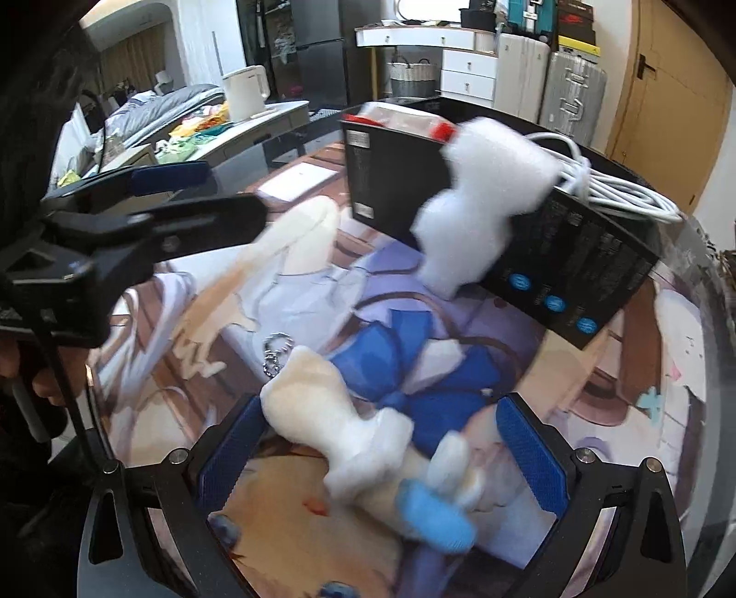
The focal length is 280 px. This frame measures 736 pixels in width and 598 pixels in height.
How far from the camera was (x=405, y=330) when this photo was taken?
140 mm

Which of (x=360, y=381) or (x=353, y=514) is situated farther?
(x=360, y=381)

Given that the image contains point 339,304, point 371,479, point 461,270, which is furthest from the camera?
point 339,304

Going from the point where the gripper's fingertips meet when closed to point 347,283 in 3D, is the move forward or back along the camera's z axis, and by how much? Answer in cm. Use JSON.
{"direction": "forward", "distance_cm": 2.9}

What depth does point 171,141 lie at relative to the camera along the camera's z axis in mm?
562

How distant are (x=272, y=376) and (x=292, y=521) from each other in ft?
0.226

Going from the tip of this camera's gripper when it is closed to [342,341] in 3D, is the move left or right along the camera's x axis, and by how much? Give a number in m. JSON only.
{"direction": "left", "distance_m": 0.021}

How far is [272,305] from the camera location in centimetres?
15.1

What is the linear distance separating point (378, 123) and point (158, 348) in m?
0.187

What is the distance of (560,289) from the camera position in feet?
0.383

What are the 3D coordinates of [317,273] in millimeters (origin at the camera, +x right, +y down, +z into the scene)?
(-38, -27, 163)

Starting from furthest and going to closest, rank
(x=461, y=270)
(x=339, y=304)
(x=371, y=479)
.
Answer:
(x=339, y=304) → (x=461, y=270) → (x=371, y=479)

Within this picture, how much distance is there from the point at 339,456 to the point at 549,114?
1.898 meters

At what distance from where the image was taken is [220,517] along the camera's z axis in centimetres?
8.6

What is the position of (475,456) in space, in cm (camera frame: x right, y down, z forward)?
(3.9, 5.8, 10.4)

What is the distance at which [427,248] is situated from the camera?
5.07 inches

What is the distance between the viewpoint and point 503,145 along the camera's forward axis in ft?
0.246

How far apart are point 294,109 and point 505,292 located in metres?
1.080

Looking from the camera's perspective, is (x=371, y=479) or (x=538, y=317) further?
(x=538, y=317)

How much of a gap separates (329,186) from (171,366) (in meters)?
0.187

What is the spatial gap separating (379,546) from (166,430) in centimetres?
11.8

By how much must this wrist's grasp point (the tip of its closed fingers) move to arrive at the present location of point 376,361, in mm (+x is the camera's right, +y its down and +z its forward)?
(-4, -17, 2)

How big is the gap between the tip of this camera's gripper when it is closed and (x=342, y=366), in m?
0.024

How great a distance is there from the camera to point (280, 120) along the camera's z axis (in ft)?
2.552

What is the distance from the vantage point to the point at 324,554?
8.1 cm

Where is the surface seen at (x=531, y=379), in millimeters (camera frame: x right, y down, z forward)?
(73, 30, 122)
